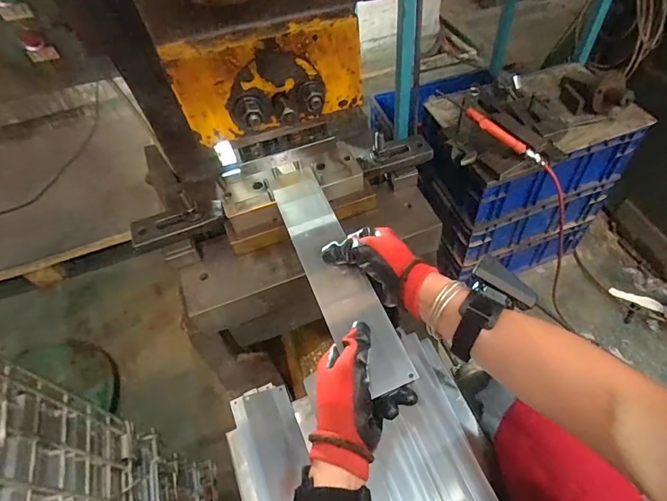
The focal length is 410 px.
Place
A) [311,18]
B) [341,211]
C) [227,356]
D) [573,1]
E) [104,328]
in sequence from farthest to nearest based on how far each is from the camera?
[573,1] → [104,328] → [227,356] → [341,211] → [311,18]

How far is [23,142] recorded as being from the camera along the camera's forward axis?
5.507ft

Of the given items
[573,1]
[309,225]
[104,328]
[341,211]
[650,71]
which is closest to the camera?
[309,225]

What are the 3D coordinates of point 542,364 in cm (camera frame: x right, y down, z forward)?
(18.0, 9.8, 33.1)

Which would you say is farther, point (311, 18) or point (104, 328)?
point (104, 328)

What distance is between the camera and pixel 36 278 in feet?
4.552

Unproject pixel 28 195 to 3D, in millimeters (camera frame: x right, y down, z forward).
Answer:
(-906, -163, 1373)

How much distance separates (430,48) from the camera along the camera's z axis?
1963mm

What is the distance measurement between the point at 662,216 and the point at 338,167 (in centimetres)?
115.1

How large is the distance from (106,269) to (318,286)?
118.3 cm

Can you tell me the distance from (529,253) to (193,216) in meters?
1.005

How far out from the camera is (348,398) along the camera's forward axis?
0.357 meters

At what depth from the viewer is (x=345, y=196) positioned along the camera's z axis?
0.583 metres

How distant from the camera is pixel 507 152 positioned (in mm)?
852

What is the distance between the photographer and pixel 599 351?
1.025 ft

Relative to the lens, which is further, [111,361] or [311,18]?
[111,361]

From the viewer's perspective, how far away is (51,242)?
4.587ft

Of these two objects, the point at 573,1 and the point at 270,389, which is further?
the point at 573,1

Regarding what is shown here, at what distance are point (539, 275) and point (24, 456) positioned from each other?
1.297 m

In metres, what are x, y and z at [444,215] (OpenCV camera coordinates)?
(0.314, -0.098, 1.123)

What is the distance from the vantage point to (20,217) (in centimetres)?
137.1

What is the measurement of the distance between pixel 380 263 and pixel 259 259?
204mm

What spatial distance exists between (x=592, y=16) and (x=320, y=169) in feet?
3.506
